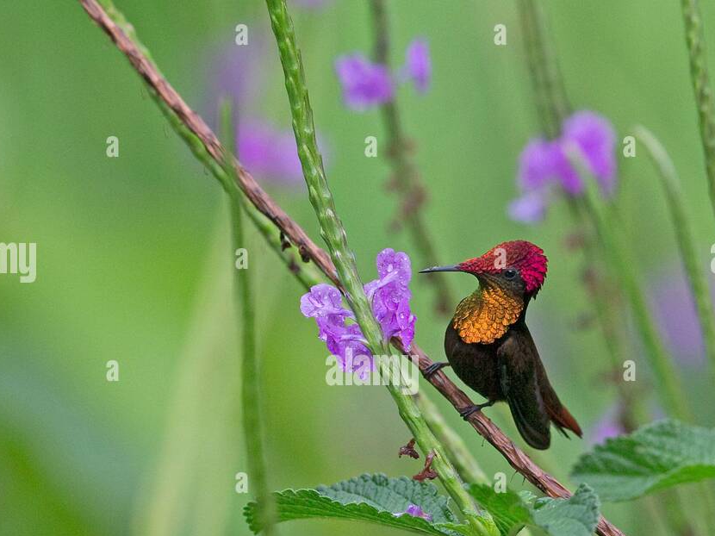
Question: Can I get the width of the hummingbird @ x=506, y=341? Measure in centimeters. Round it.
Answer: 3 cm

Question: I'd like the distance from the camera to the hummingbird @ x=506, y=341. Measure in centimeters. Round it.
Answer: 50 cm

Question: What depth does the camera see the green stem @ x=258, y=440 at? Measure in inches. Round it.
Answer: 19 in

